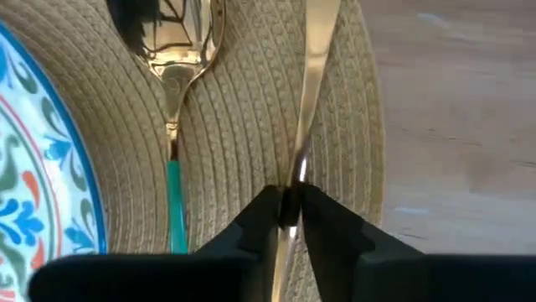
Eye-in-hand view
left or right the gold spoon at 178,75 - Left
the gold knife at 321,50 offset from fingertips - 1 cm right, then 5 cm up, then 0 cm back
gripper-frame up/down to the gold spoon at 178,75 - 5 cm up
